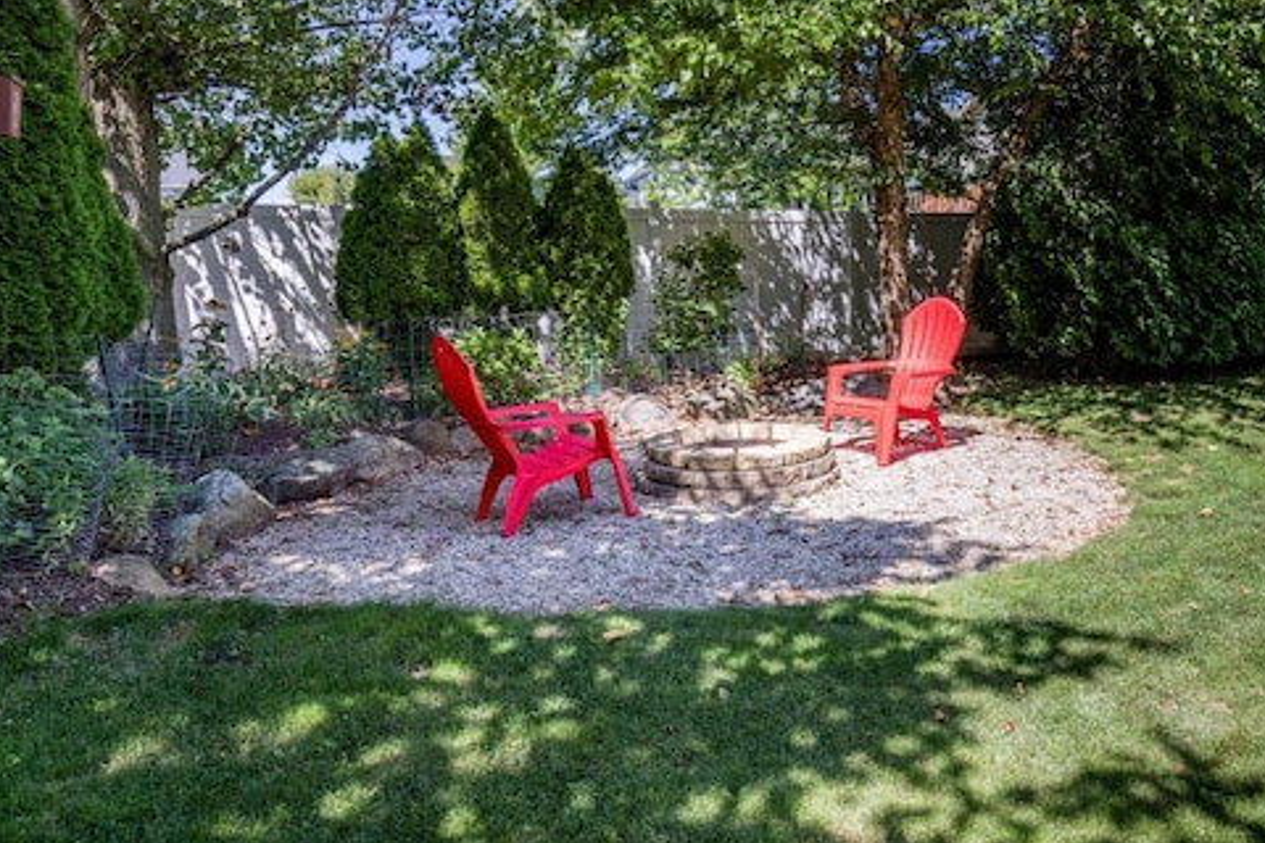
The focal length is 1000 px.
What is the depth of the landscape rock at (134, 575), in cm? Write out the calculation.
Opposite edges: (89, 574), (180, 589)
Physical span ≈ 30.9 cm
Span in pixels = √((180 − 89)² + (589 − 574)²) = 92 px
Distance from the camera = focal length × physical span / span in pixels = 1000 × 30.9 / 92 = 335.9 cm
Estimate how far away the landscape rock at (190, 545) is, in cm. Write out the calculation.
Opposite edges: (182, 514), (182, 577)
Physical span ≈ 23.8 cm
Span in pixels = 577 − 514 = 63 px
Distance from the camera = focal length × physical span / span in pixels = 1000 × 23.8 / 63 = 377.8 cm
